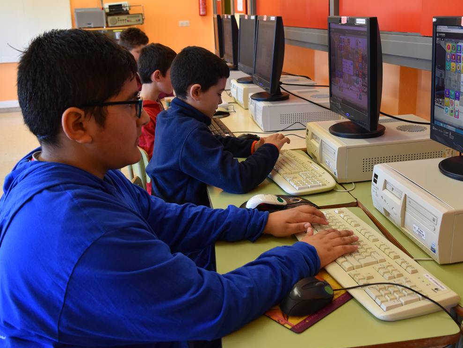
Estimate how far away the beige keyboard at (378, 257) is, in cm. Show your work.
Edges: (324, 209), (449, 308)
Physical size ≈ 34.2 cm
Size in pixels = sqrt((449 - 324)^2 + (308 - 209)^2) = 159 px
Focal length ≈ 500 px
Depth = focal length * physical size / size in pixels = 500 * 34.2 / 159 = 107.5 cm
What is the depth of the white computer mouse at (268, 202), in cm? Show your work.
Edges: (245, 202), (287, 202)
Physical size ≈ 12.1 cm
Size in pixels = 287 - 245 = 42 px
Depth = focal length * physical size / size in pixels = 500 * 12.1 / 42 = 144.0 cm
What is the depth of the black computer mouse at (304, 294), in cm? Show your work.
Edges: (282, 312), (329, 283)
Physical size ≈ 10.8 cm
Size in pixels = sqrt((329 - 282)^2 + (312 - 283)^2) = 55 px
Depth = focal length * physical size / size in pixels = 500 * 10.8 / 55 = 98.2 cm
